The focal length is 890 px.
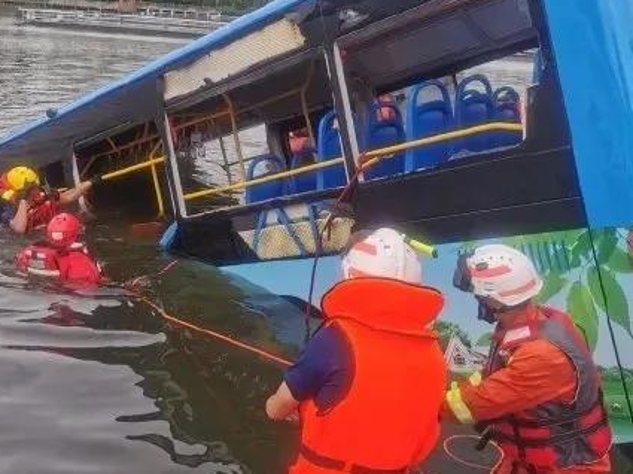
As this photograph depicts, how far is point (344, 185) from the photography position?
6370mm

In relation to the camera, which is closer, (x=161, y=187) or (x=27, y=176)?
(x=27, y=176)

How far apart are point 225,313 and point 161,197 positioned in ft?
12.9

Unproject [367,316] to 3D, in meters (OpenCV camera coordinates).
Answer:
(0.18, 0.29, 3.30)

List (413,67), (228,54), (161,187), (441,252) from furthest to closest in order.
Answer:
(161,187) → (413,67) → (228,54) → (441,252)

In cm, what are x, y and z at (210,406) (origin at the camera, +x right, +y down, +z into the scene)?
(-72, 114, 609)

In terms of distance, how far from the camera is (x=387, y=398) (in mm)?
3308

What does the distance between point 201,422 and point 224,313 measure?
207 cm

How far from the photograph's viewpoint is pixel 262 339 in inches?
288

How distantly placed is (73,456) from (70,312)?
2.61 m

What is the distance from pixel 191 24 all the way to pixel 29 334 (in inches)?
2351

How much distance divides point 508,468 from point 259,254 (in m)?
3.07

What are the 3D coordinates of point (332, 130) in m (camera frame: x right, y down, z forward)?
(0.12, -0.81, 6.77)

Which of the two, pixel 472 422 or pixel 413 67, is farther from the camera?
pixel 413 67

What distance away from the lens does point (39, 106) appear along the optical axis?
70.7 feet

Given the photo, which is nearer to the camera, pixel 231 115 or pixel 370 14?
pixel 370 14

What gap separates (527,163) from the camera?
16.0 feet

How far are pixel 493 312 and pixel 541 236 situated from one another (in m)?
0.86

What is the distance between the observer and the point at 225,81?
22.9 feet

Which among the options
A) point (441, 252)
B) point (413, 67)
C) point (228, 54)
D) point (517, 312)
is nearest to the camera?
point (517, 312)

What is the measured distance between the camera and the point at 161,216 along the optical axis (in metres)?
11.5

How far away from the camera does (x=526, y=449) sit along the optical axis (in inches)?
168

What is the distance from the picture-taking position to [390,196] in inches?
230
